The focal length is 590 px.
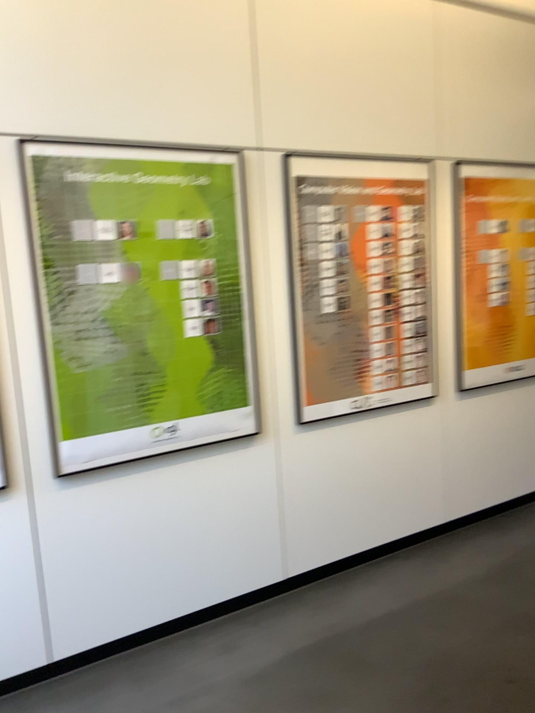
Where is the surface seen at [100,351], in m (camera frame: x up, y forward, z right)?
(-0.01, 2.37, -0.67)

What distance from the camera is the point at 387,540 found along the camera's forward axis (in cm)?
327

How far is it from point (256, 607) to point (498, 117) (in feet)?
9.80

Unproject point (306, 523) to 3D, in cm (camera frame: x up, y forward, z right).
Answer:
(-89, 298, 20)

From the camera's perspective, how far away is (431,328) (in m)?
3.26

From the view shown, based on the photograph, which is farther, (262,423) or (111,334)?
(262,423)

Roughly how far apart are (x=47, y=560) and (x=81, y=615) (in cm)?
30

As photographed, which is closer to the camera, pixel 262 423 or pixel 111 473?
pixel 111 473

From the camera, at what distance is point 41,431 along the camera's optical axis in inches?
90.3

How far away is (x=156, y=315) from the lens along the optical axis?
2459 mm

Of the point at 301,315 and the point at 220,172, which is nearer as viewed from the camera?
the point at 220,172

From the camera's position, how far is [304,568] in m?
2.98

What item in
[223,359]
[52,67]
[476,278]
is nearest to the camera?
[52,67]

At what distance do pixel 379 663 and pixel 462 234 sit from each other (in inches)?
87.9

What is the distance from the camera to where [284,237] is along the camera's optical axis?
2.76 meters

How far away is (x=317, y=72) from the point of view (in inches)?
109

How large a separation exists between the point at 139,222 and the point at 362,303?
1207mm

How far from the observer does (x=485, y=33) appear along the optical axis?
3.29 m

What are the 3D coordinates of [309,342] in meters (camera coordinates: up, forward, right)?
(0.03, 2.87, 0.21)

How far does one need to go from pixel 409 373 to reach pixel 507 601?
1191 millimetres

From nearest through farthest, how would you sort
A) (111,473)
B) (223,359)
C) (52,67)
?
(52,67) → (111,473) → (223,359)

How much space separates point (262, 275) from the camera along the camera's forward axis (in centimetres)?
272

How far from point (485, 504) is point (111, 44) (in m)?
3.22
